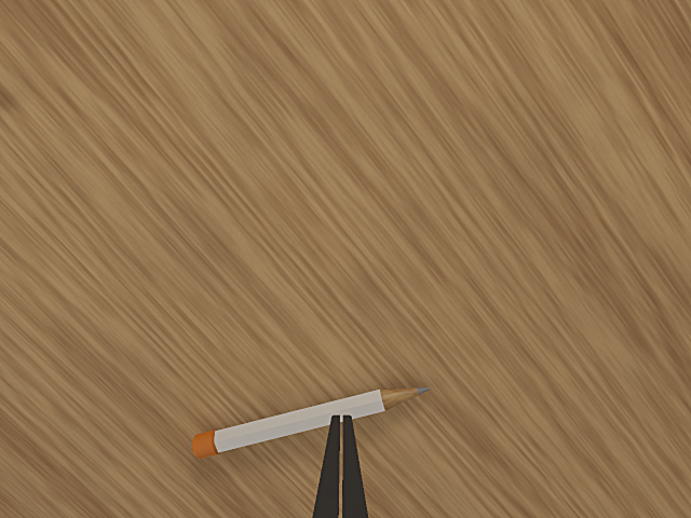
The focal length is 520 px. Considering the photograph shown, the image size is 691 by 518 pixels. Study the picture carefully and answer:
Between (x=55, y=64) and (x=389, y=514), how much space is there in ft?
0.70

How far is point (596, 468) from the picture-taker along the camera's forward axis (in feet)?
0.70

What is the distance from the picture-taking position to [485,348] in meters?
0.20

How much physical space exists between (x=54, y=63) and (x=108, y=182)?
0.140 ft

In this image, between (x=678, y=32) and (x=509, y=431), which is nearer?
(x=678, y=32)

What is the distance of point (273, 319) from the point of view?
0.20 meters

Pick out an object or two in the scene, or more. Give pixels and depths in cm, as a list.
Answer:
- pencil [299, 420]: 19.8 cm

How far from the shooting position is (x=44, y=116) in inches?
7.06

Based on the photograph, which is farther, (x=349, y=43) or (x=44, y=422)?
(x=44, y=422)

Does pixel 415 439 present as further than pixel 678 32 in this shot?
Yes

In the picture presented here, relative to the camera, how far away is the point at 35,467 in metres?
0.21

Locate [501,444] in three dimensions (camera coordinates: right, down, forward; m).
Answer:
(0.063, 0.075, 0.210)

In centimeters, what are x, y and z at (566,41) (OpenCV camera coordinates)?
(7.4, -7.3, 17.3)

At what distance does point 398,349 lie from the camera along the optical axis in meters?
0.20

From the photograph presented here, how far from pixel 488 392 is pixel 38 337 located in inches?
6.91

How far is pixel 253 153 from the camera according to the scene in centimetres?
18.2

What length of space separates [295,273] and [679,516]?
19.1 cm

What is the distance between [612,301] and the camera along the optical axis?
0.20 metres
